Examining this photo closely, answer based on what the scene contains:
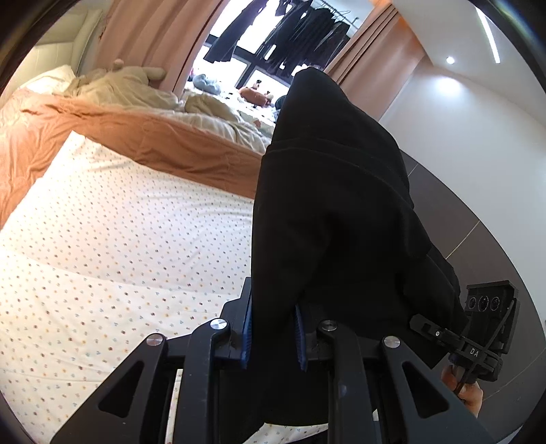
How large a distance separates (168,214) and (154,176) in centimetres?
18.0

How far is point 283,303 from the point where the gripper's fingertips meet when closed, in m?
0.036

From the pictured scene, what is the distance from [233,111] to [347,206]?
3.782 ft

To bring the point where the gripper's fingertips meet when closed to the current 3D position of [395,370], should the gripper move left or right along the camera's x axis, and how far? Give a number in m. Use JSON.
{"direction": "right", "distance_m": 0.042}

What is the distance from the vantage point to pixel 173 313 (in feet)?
1.241

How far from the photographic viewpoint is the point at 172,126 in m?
0.650

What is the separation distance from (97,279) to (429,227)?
1790mm

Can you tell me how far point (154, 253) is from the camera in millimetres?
458

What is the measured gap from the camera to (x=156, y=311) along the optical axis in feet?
1.171

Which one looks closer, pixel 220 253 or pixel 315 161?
pixel 315 161

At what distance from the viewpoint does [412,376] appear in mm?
47

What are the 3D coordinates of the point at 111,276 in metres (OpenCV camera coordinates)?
(-0.326, 0.094, 0.333)

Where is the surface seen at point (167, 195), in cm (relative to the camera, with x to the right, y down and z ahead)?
(-32.9, -11.3, 61.1)

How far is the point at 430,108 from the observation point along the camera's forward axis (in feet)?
3.925

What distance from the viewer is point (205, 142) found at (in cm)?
73.9

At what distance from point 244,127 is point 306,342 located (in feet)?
3.547

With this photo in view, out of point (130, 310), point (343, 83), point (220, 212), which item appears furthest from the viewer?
point (343, 83)

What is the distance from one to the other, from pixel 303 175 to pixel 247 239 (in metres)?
0.607

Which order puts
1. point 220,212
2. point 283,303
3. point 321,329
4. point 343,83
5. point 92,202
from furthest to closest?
point 343,83, point 220,212, point 92,202, point 283,303, point 321,329

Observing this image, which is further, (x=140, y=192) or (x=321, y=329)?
(x=140, y=192)

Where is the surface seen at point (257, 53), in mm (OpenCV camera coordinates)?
(-164, -2307, 2006)

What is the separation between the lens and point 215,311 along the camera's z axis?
434 mm

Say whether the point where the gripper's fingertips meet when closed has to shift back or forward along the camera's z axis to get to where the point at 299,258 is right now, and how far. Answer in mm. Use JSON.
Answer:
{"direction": "back", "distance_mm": 36}

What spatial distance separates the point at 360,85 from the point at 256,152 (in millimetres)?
1221

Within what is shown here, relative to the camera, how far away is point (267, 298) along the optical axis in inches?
3.83

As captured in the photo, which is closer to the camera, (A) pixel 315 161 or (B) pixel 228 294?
(A) pixel 315 161

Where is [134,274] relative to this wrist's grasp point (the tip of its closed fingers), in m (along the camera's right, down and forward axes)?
(-0.298, 0.060, 0.254)
